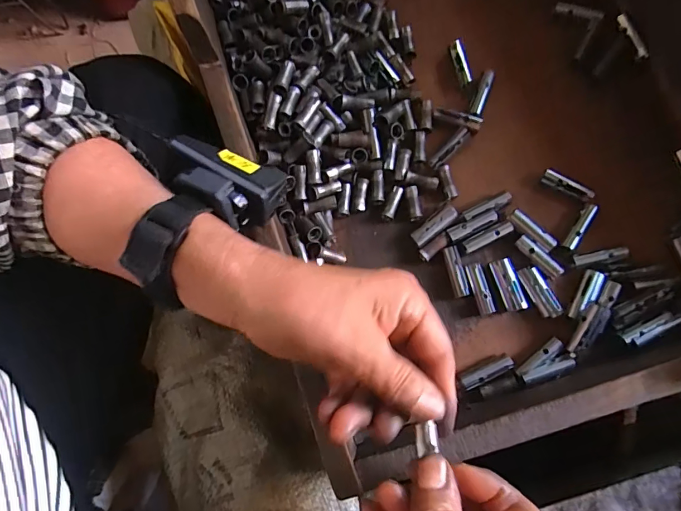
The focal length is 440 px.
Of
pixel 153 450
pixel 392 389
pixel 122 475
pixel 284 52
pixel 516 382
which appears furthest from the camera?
pixel 153 450

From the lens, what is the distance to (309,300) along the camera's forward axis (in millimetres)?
211

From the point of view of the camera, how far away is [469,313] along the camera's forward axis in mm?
319

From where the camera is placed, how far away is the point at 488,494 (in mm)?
213

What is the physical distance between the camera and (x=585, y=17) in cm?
34.1

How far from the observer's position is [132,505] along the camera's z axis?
0.475 metres

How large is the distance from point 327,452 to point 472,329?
0.440ft

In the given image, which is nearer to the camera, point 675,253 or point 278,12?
point 675,253

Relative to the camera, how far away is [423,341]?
0.748 feet

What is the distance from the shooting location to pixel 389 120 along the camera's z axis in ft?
1.064

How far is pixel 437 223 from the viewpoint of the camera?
32.1 cm

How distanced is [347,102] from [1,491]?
1.045ft

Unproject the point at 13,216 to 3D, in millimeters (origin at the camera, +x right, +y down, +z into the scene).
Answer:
(-184, -22, 247)

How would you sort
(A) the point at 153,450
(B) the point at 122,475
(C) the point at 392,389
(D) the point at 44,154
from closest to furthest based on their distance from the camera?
(C) the point at 392,389 < (D) the point at 44,154 < (B) the point at 122,475 < (A) the point at 153,450

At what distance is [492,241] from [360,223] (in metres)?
0.098

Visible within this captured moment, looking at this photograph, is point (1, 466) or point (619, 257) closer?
point (1, 466)

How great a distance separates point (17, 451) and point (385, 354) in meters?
0.228

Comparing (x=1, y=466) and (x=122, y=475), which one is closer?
(x=1, y=466)

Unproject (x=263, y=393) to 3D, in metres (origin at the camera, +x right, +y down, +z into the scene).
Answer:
(-0.058, 0.103, 0.329)

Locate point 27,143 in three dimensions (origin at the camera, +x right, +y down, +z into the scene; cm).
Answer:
(-17.3, -6.2, 24.3)

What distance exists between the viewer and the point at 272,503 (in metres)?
0.299

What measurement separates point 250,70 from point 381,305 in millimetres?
213

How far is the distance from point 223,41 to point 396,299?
25.2 cm
